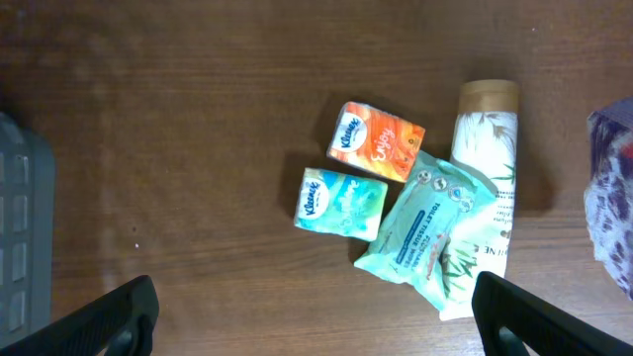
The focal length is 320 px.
<question>Camera view: the grey basket @ x=27, y=161 left or right of the gripper? Answer in JSON.</question>
<answer>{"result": "left"}</answer>
<question>Distance from the jaw tips to the grey basket @ x=27, y=161 along the approach axis (millimeters)? No need to be exact. Answer in JSON.</question>
<answer>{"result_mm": 164}</answer>
<question>How far should the end effector advance along its axis to be level with the packet @ x=377, y=141 (millimeters)? No need to be exact. Answer in JSON.</question>
<answer>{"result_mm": 198}</answer>
<question>Right or left: which way to slide the gripper toward the packet @ x=377, y=141? Answer in JSON.</question>
<answer>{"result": "right"}</answer>
<question>Distance from the end of the fingers to the teal tissue pack @ x=445, y=196, please. Answer in millimeters. No need to be exact. Answer in JSON.</question>
<answer>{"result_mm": 209}</answer>
